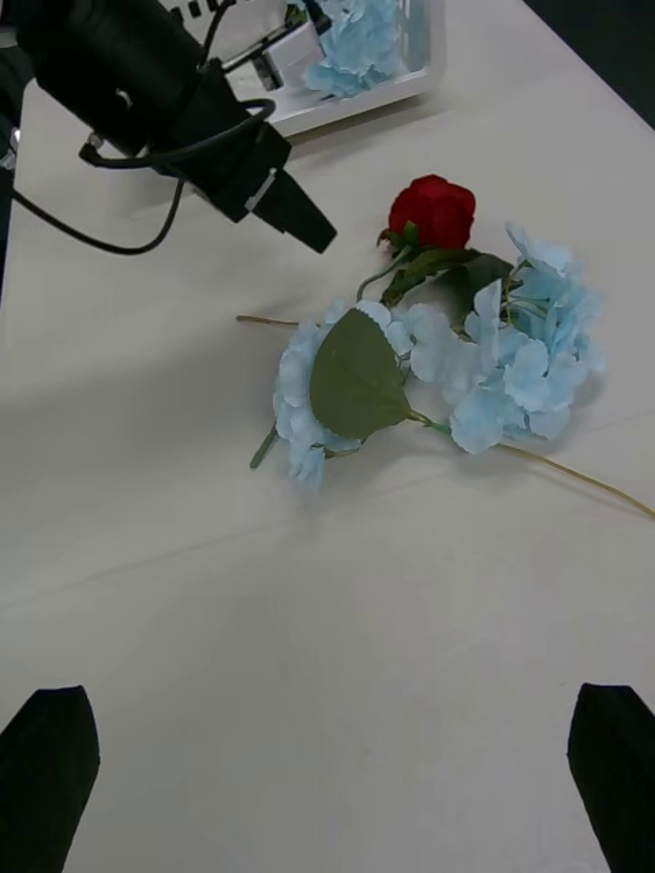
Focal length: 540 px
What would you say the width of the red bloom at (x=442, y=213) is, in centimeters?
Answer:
About 7.2 cm.
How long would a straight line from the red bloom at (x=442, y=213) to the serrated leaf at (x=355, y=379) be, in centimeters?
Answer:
About 19.8 cm.
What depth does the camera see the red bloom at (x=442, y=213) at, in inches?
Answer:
About 18.1 in.
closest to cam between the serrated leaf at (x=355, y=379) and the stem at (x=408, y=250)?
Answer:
The serrated leaf.
